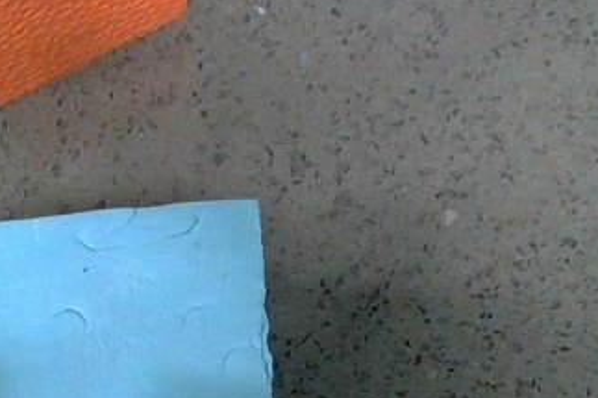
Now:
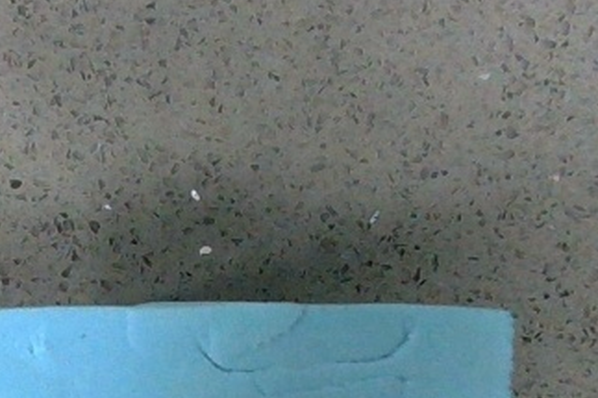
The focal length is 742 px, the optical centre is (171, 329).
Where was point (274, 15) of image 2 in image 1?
out of view
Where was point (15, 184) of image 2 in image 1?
out of view
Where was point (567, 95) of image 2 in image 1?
out of view
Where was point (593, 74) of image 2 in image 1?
out of view
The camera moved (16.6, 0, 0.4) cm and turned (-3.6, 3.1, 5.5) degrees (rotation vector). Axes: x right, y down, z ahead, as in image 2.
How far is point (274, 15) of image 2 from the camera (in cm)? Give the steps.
Same point in image 1: out of view, so can't triangulate
Depth ~ 20.4 cm
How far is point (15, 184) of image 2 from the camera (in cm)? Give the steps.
Same point in image 1: out of view, so can't triangulate
Depth ~ 19.7 cm
